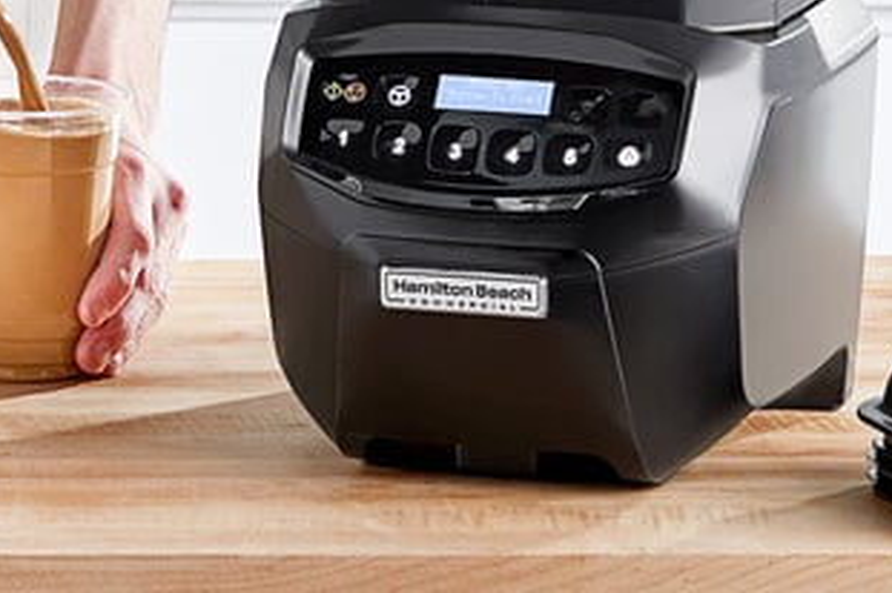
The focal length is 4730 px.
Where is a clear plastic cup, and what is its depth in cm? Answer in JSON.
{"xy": [24, 219], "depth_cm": 207.4}
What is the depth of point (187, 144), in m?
3.223
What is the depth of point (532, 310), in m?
1.926
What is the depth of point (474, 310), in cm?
193.4
